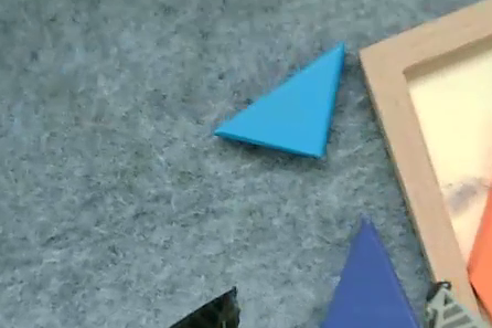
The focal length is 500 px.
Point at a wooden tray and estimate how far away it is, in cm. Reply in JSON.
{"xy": [452, 78], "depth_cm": 14.9}
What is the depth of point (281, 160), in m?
0.16
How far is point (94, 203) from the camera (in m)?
0.17
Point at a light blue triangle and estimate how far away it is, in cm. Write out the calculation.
Position in the image: (288, 119)
Endpoints: (278, 88), (323, 153)
Size in pixels = sqrt((323 - 278)^2 + (153 - 88)^2) = 79 px
Real size ≈ 2.4 cm
Distance from the camera = focal length * real size / size in pixels = 500 * 2.4 / 79 = 15.2 cm
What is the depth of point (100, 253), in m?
0.17
